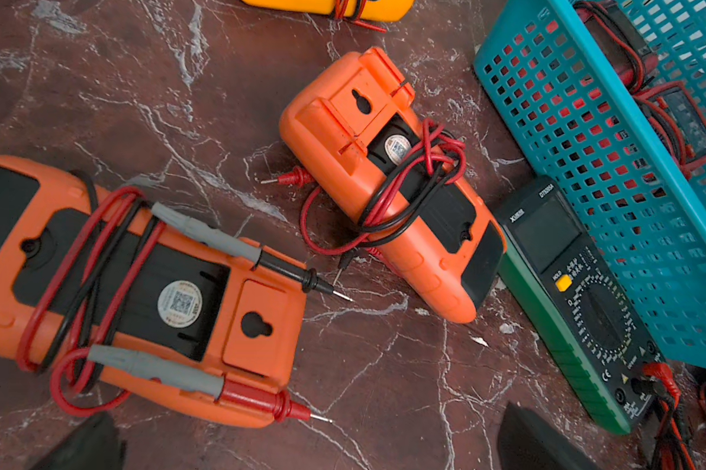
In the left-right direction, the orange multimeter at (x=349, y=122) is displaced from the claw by 0.02m to the right.
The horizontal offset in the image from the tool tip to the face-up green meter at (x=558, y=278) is 0.18m to the right.
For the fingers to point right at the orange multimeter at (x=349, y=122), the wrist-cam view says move up.
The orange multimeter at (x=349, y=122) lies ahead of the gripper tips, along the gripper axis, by 0.16m.
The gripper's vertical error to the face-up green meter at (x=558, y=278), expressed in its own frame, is 0.09m down.
